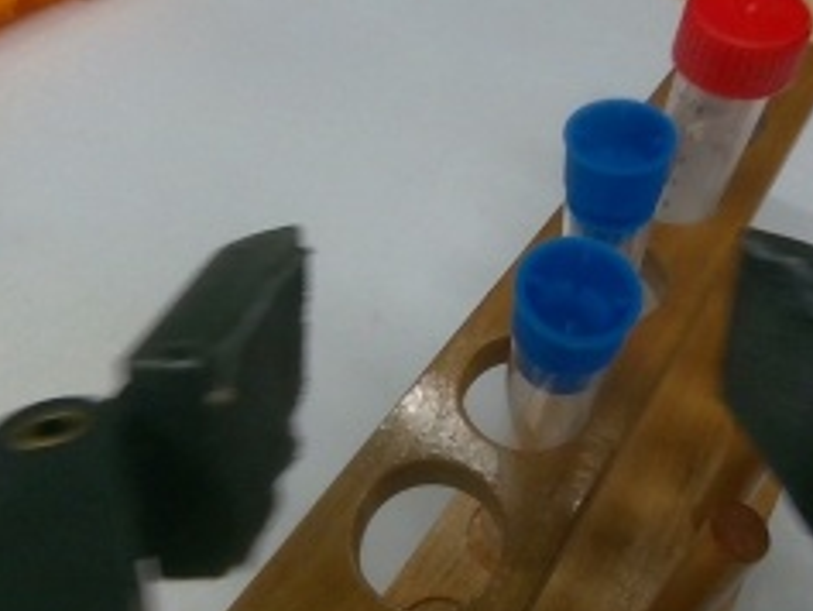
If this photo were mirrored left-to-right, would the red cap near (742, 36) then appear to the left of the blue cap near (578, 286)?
yes
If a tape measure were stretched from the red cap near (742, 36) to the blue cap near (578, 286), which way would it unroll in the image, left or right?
left
